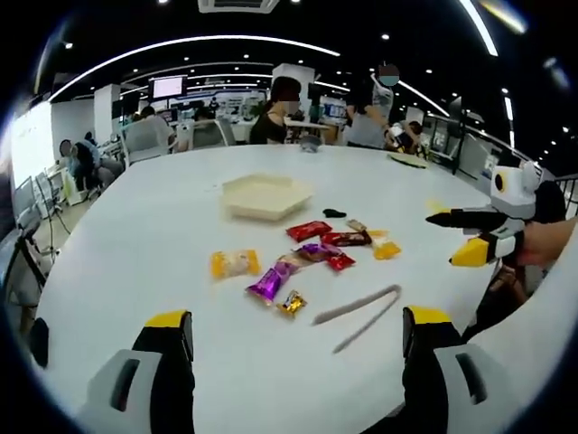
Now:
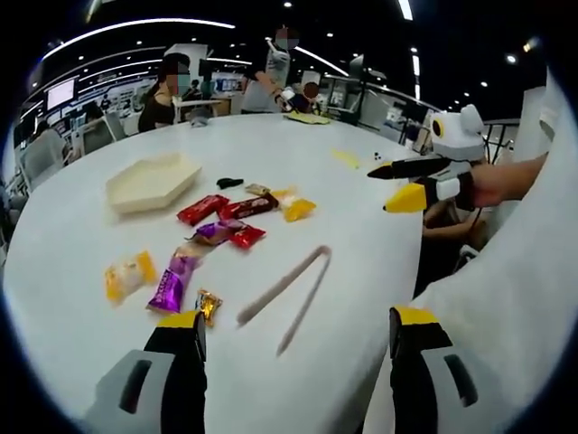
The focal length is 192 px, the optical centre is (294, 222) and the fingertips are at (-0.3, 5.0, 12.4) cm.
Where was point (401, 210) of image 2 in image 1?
[463, 264]
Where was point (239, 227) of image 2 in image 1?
[337, 253]
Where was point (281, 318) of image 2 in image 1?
[346, 329]
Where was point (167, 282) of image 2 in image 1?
[270, 277]
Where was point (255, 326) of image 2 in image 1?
[324, 328]
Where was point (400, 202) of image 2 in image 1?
[464, 256]
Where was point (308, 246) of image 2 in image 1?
[385, 281]
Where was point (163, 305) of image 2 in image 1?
[261, 291]
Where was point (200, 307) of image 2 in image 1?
[289, 302]
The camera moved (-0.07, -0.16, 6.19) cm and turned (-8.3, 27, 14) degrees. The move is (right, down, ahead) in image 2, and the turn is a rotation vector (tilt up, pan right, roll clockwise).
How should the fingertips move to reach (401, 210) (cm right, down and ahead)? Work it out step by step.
In image 1: (463, 264)
Lens distortion: too large to triangulate
Depth ≈ 18.0 cm
Right of the camera ≈ 11.3 cm
Down from the camera ≈ -1.3 cm
From the fingertips = (right, down, depth) − fingertips = (11.3, -1.3, 18.0) − (-0.3, 5.0, 12.4) = (11.6, -6.3, 5.6) cm
Between the fingers? no
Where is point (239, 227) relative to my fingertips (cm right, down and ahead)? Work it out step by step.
In image 1: (337, 253)
Lens distortion: small
Without the rotation = (337, 253) rotated by (8.3, -27, -14) degrees = (248, 225)
Disparity in x = 248 − 239 = 9 px, too small to triangulate
Depth ≈ 23.6 cm
Right of the camera ≈ -6.9 cm
Down from the camera ≈ 0.7 cm
From the fingertips = (right, down, depth) − fingertips = (-6.9, 0.7, 23.6) − (-0.3, 5.0, 12.4) = (-6.6, -4.3, 11.2) cm
Between the fingers? no
